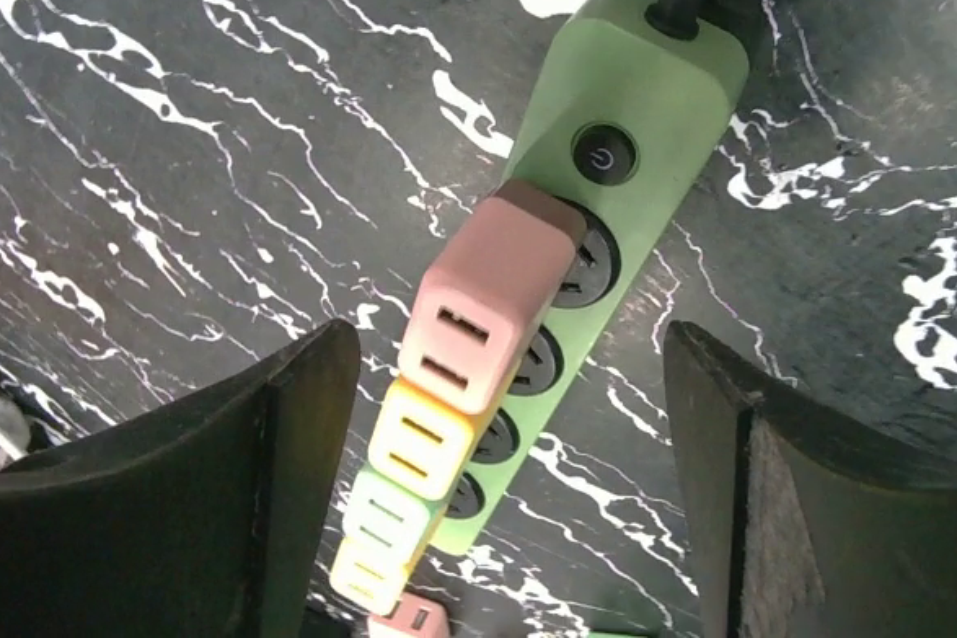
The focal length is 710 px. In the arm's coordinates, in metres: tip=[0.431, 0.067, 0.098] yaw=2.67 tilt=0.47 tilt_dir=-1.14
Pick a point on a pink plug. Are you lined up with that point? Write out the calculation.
Pink plug: at (493, 279)
Where the gripper would land: (521, 314)
Offset right in the picture ≈ -0.007 m
Offset up in the picture ≈ 0.008 m
Picture right, in the arm's axes = (cos(yaw), sin(yaw)) = (cos(2.67), sin(2.67)) = (-0.891, 0.454)
Picture up, in the arm's axes = (-sin(yaw), cos(yaw)) = (-0.454, -0.891)
Move = offset right * picture right + offset up * picture up = -0.007 * (-0.891, 0.454) + 0.008 * (-0.454, -0.891) = (0.003, -0.010) m
New position = tip + move = (0.431, 0.067) + (0.003, -0.010) = (0.434, 0.057) m
Distance to move = sqrt(0.003^2 + (-0.010)^2) = 0.010 m
Lined up (within 0.02 m)? 0.010 < 0.02, so yes
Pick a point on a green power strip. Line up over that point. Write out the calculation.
Green power strip: at (641, 82)
Where the gripper would land: (521, 314)
Offset right in the picture ≈ 0.012 m
Offset up in the picture ≈ 0.040 m
Picture right, in the arm's axes = (cos(yaw), sin(yaw)) = (cos(2.67), sin(2.67)) = (-0.891, 0.454)
Picture up, in the arm's axes = (-sin(yaw), cos(yaw)) = (-0.454, -0.891)
Move = offset right * picture right + offset up * picture up = 0.012 * (-0.891, 0.454) + 0.040 * (-0.454, -0.891) = (-0.029, -0.030) m
New position = tip + move = (0.431, 0.067) + (-0.029, -0.030) = (0.402, 0.037) m
Distance to move = sqrt((-0.029)^2 + (-0.030)^2) = 0.042 m
Lined up already (within 0.02 m)? 0.042 >= 0.02, so no
